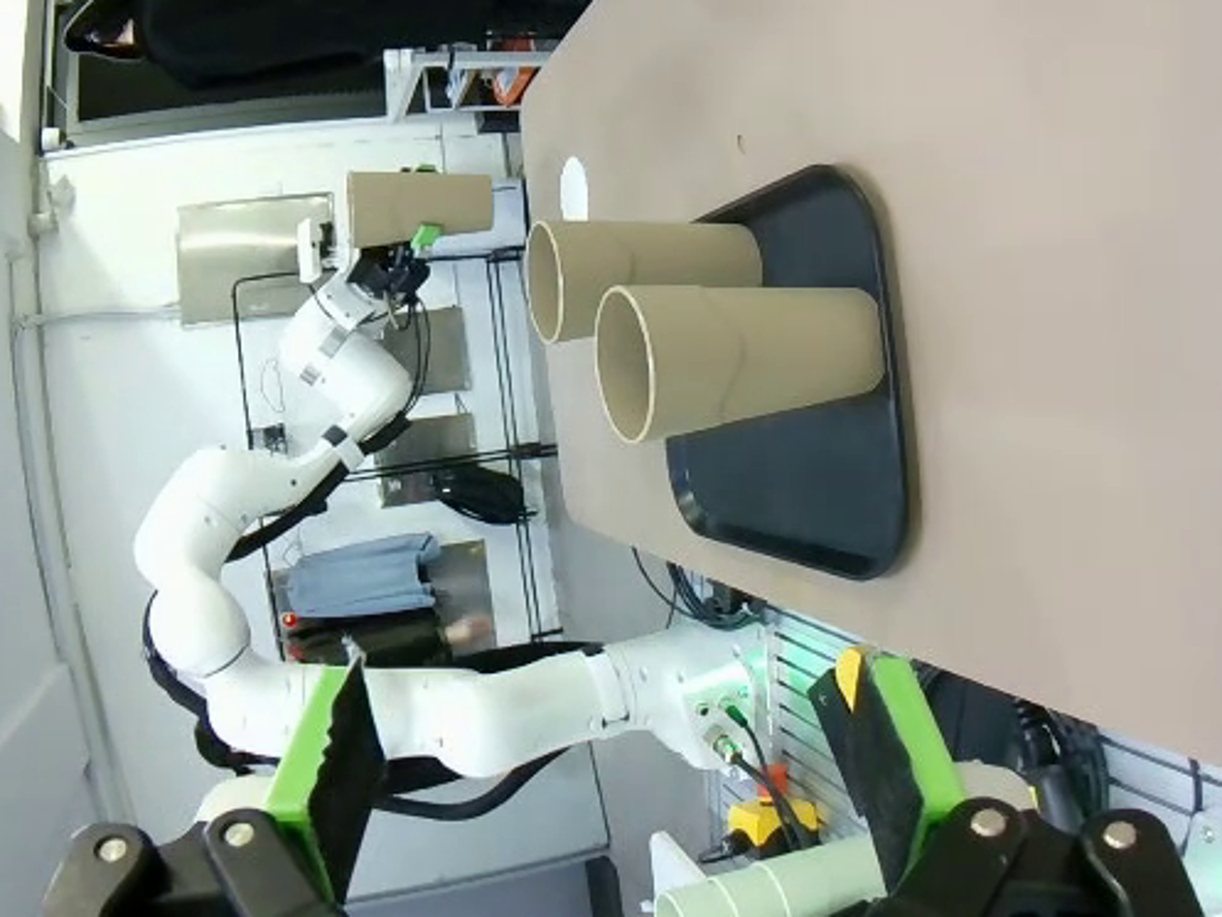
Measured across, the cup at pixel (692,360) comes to 7 cm.
